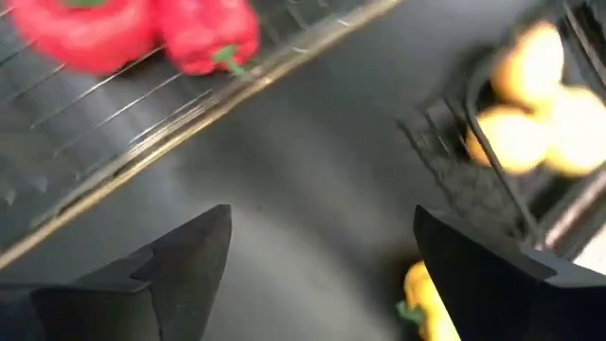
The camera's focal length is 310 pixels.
At what distance from the camera does the spot at x=218, y=324 appear?
Options: 28.9 centimetres | 55.7 centimetres
Answer: 28.9 centimetres
Could you estimate how far the spot at x=34, y=196 is from the camera?
Options: 16.6 centimetres | 24.7 centimetres
Answer: 24.7 centimetres
Where along the depth axis is the spot at x=449, y=194, counting from the camera?
Options: 33.3 centimetres | 61.1 centimetres | 112.0 centimetres
Answer: 33.3 centimetres
Is the spot at x=160, y=27 located more distant from the camera compared to the spot at x=286, y=242?
Options: Yes | No
Answer: No
